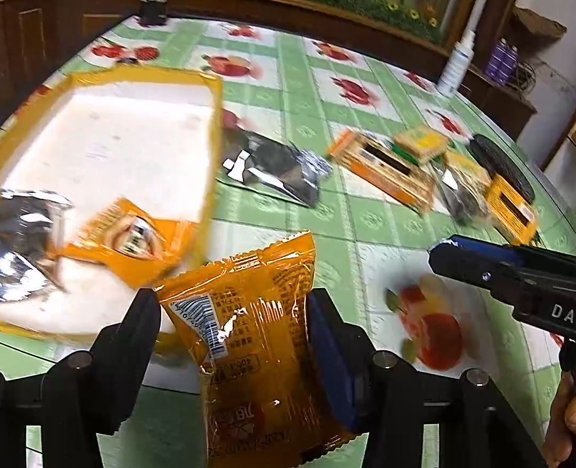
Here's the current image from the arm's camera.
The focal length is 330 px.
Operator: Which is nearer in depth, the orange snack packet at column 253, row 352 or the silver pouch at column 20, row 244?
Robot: the orange snack packet
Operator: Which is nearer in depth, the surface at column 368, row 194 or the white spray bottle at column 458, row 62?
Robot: the surface at column 368, row 194
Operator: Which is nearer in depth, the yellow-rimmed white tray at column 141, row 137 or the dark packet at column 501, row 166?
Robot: the yellow-rimmed white tray
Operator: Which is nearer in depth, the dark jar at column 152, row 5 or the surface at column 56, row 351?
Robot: the surface at column 56, row 351
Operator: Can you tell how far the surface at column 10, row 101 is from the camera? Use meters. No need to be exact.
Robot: around 0.26 m
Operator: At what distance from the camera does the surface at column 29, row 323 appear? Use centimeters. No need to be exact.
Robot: around 15 cm
